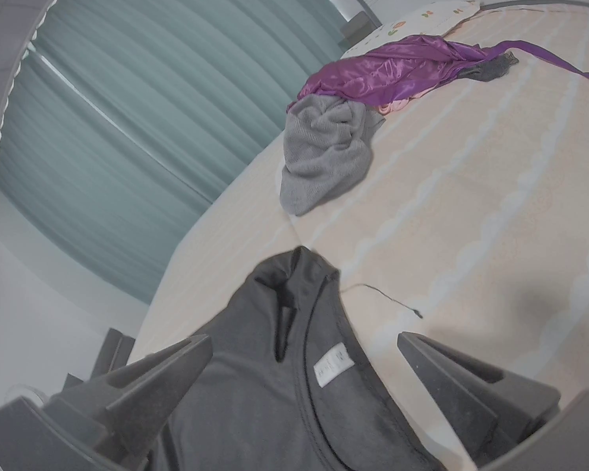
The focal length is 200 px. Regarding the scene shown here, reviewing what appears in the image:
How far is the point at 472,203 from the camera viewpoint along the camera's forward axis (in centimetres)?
13.1

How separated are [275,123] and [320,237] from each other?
137.9cm

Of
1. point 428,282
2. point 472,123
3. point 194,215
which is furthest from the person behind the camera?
point 194,215

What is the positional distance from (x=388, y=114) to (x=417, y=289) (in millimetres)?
336

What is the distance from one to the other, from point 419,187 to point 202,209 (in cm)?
169.5

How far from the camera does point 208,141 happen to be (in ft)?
4.389

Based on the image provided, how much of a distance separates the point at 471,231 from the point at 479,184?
0.050 meters

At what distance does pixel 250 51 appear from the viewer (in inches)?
41.55

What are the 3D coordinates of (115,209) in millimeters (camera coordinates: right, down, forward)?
(-1572, -232, 1441)

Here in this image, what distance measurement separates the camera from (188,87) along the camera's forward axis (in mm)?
1108

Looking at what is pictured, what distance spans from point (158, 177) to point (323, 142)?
1.611 m

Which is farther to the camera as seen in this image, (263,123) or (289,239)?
(263,123)

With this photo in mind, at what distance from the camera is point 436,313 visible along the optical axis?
112 millimetres

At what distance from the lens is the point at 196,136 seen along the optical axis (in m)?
1.302

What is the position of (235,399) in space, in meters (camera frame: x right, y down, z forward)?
(-0.063, 0.171, 0.173)

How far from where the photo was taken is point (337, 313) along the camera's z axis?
166 mm

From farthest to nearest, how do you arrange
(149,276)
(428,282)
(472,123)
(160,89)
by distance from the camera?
(149,276) → (160,89) → (472,123) → (428,282)

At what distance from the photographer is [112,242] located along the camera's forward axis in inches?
62.72

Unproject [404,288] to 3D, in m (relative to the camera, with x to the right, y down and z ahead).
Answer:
(0.082, 0.040, 0.139)

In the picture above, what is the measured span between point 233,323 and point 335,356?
146 millimetres

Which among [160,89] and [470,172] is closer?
[470,172]

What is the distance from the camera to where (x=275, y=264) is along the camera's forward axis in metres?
0.251

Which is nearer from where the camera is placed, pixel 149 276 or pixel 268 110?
pixel 268 110
